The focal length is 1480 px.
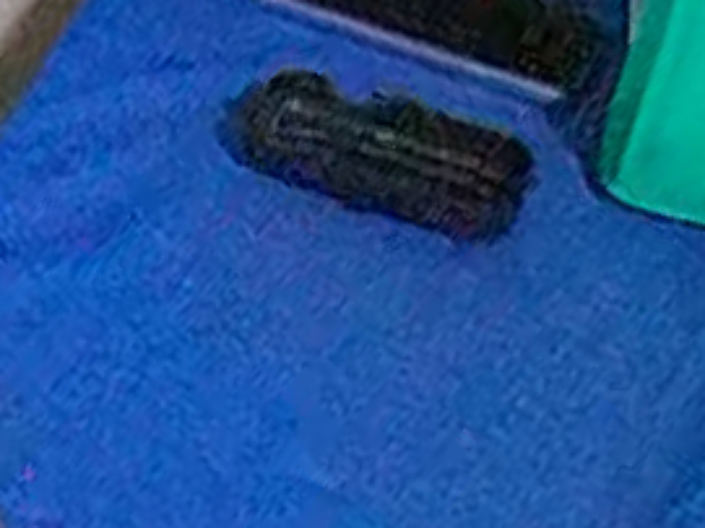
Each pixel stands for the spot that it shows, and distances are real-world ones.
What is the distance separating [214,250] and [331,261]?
0.181ft

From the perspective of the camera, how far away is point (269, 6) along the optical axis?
665 millimetres

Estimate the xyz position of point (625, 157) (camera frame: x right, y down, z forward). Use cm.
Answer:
(12.3, -4.9, 67.9)

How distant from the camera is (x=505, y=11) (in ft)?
2.596

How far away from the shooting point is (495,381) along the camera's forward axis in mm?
578

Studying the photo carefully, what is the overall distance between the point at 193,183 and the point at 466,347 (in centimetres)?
14.4

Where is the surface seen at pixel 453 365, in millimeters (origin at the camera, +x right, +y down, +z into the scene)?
(39, 39, 584)

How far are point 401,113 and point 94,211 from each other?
0.145 metres

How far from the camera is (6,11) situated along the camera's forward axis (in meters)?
1.364

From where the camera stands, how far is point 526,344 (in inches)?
22.87

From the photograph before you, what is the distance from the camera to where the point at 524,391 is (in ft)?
1.889

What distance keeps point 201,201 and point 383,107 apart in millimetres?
88

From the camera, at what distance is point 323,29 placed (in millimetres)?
651

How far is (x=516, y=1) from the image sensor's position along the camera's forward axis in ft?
2.574

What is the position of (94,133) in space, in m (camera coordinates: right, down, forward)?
(-0.117, -0.059, 0.666)

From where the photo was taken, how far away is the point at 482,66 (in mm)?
640

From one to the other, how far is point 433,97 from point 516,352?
0.120m
